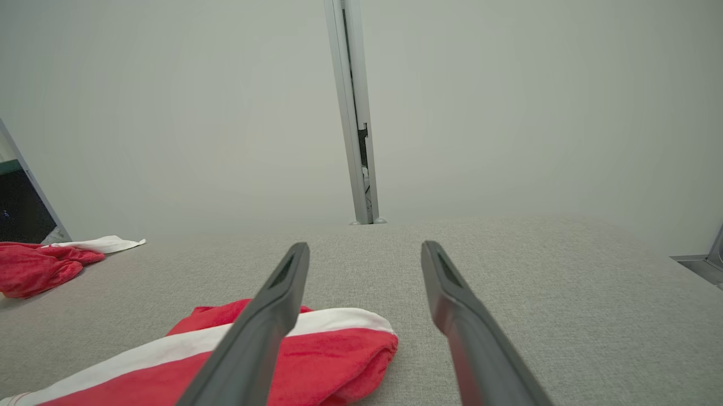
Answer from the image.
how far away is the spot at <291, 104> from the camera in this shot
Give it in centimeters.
It's roughly 65.1 centimeters from the lens.
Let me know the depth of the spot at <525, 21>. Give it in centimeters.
Close to 54.8 centimeters.
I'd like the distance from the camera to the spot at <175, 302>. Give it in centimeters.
That's 32.8 centimeters.
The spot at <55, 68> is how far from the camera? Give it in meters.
Around 0.646 meters.
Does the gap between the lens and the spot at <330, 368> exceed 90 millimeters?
yes
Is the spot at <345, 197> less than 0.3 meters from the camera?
no
